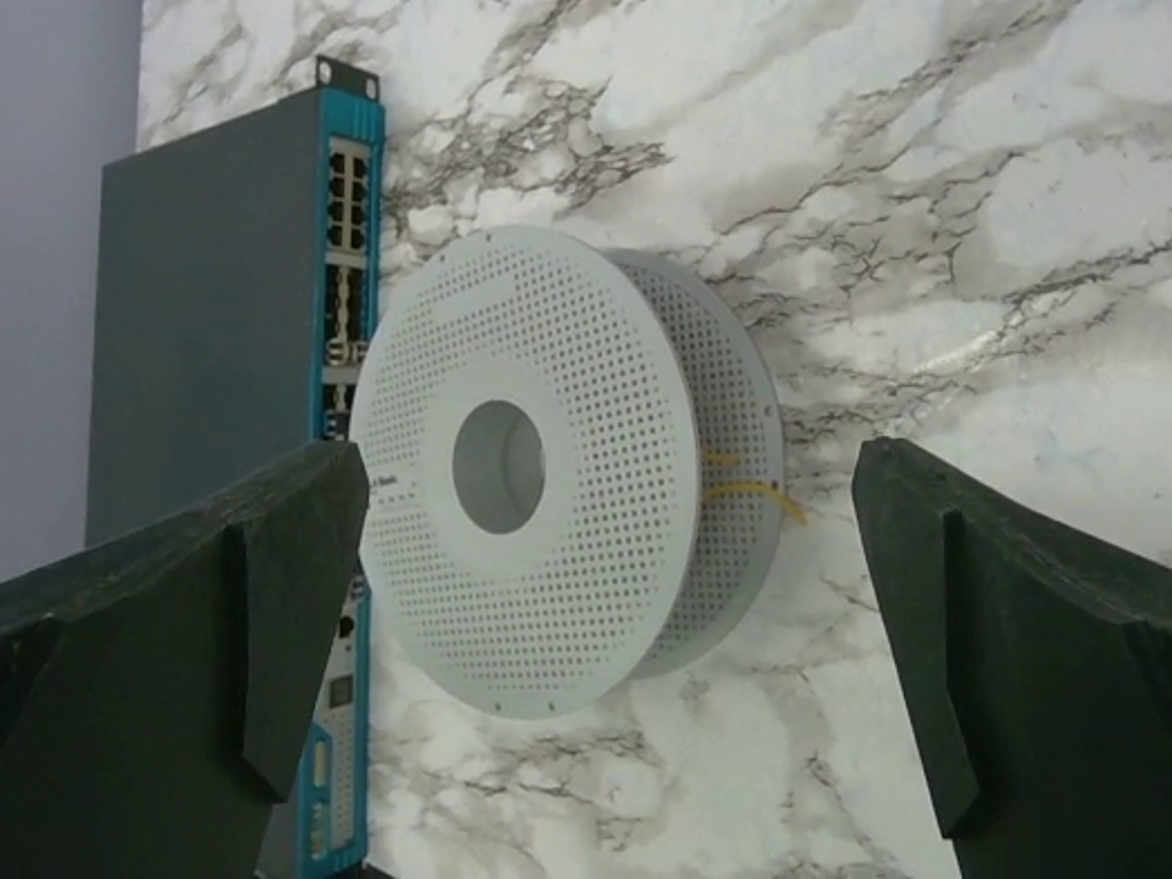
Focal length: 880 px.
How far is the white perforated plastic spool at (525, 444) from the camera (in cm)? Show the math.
Physical size ≈ 19.3 cm
Endpoints: (506, 229), (549, 714)
Size in pixels = √((549 − 506)² + (714 − 229)²) = 487 px
Distance from the camera = focal length × physical size / size in pixels = 880 × 19.3 / 487 = 34.9 cm
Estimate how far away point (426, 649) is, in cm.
37.9
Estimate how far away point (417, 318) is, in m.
0.395
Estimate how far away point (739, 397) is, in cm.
36.7
